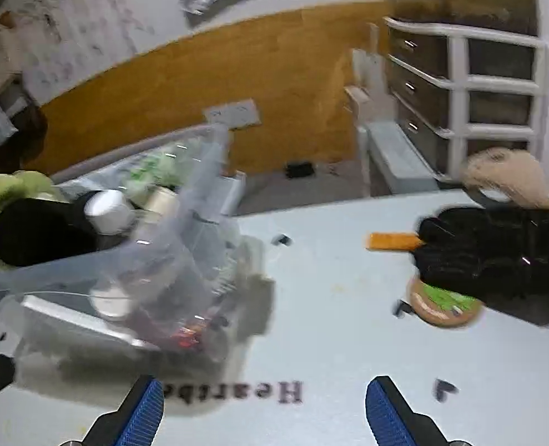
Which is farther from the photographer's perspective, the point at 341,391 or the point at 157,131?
the point at 157,131

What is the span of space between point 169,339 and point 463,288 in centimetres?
34.2

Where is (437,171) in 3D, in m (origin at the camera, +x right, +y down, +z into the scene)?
(0.301, -0.108, 0.590)

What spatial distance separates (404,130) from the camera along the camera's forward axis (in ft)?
2.474

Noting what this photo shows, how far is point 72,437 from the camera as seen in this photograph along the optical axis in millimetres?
313

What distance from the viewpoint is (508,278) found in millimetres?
320

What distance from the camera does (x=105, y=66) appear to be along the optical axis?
99.6 cm

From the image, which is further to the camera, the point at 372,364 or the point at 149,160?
the point at 149,160

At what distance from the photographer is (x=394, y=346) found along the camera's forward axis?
1.109ft

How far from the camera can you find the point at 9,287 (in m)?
0.260

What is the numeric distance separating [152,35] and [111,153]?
716 mm

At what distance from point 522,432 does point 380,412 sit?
0.272 m

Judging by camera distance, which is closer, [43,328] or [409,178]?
[43,328]

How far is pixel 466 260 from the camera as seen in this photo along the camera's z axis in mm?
368

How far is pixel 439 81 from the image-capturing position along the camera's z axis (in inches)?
18.91

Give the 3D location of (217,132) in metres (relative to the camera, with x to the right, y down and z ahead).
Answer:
(-0.064, -0.107, 0.386)

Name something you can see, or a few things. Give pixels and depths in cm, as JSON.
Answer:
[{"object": "round coaster", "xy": [444, 305], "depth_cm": 35.5}, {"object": "beige plush", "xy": [508, 177], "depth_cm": 43.0}, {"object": "orange strip", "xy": [392, 242], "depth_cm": 46.4}, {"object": "black glove", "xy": [514, 249], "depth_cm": 32.6}]

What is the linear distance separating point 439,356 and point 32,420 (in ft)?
1.792
